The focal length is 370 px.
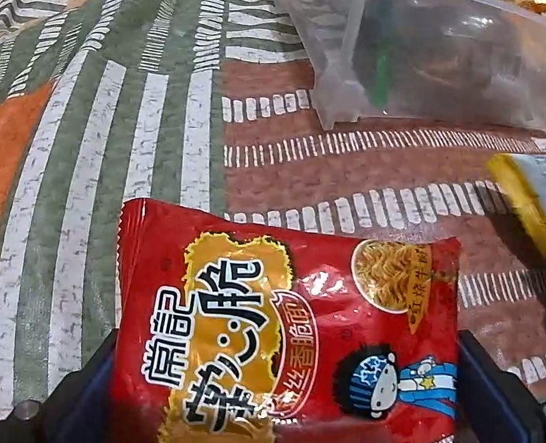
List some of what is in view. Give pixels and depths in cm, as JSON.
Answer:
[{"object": "red noodle snack bag", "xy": [287, 363], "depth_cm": 8.5}]

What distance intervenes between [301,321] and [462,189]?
3.81 inches

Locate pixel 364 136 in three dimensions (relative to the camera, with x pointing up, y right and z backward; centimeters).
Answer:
(3.9, 4.1, -15.8)

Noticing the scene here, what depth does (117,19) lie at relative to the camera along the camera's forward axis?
0.581 ft

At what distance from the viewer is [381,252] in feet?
0.327

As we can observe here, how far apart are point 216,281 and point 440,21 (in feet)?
0.416

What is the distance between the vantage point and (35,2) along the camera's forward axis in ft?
1.014

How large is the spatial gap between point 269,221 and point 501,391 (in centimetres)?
9.8

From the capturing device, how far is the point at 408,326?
9.1 cm

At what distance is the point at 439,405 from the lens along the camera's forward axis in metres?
0.079

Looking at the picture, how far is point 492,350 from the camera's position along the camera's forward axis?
4.03 inches

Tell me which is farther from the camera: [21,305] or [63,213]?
[63,213]

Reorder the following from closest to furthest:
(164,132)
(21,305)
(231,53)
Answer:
(21,305), (164,132), (231,53)

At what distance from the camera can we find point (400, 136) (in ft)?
0.518

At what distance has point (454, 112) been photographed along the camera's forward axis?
0.544 ft

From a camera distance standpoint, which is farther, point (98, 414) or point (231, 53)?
point (231, 53)

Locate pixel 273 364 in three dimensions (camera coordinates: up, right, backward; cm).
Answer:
(-3.5, 0.0, -8.4)

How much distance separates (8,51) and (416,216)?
0.288 metres
